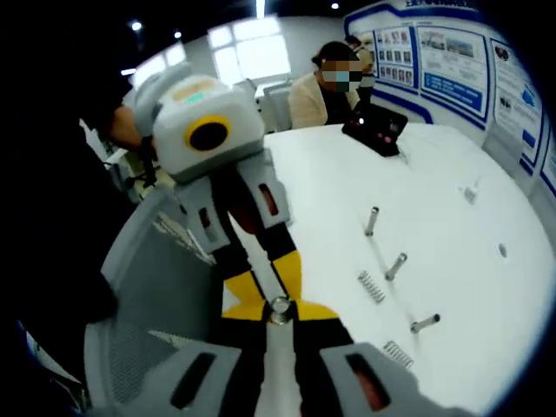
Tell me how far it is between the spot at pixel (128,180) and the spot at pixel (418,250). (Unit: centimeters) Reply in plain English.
The estimated distance from the spot at pixel (418,250) to the spot at pixel (128,180) is 51.7 centimetres.

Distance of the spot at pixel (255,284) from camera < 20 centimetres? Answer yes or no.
yes

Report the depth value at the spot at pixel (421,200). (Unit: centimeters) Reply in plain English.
From the viewpoint of this photo, the spot at pixel (421,200) is 31.1 centimetres away.

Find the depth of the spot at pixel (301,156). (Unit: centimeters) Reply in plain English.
Along the camera's viewing axis, the spot at pixel (301,156) is 49.6 centimetres out.

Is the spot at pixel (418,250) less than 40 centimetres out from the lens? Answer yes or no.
yes

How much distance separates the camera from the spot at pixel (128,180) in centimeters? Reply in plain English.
The camera is separated from the spot at pixel (128,180) by 23.6 centimetres.

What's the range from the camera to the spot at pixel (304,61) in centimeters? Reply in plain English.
Measured from the camera, the spot at pixel (304,61) is 297.8 centimetres away.

